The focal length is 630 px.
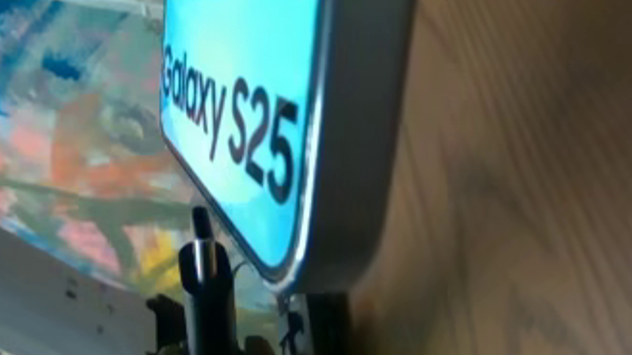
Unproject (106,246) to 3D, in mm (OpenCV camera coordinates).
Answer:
(-431, 143, 1237)

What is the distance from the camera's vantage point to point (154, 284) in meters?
1.353

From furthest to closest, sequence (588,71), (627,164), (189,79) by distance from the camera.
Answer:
(588,71)
(627,164)
(189,79)

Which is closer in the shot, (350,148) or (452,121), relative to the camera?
(350,148)

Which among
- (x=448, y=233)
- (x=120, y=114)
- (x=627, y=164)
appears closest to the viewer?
(x=627, y=164)

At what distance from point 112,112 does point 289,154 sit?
39.02 inches

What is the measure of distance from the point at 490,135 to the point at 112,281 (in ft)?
3.717

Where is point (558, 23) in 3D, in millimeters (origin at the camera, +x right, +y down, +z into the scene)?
(117, -77, 334)

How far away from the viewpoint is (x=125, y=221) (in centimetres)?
118.7

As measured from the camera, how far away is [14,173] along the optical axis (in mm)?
1052

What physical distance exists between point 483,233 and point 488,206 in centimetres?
1.5

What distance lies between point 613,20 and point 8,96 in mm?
878

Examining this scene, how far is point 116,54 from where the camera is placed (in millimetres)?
895

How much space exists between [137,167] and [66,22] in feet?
1.050

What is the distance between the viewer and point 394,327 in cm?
43.0

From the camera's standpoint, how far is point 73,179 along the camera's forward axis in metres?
1.082

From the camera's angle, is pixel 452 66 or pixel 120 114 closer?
pixel 452 66

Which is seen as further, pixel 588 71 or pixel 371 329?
pixel 371 329

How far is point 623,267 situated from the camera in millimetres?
277

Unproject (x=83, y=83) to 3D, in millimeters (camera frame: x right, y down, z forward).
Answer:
(-363, -148, 926)

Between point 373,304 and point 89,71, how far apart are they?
644 millimetres

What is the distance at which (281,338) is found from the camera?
51.1 centimetres

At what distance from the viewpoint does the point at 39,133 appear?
99.1 centimetres
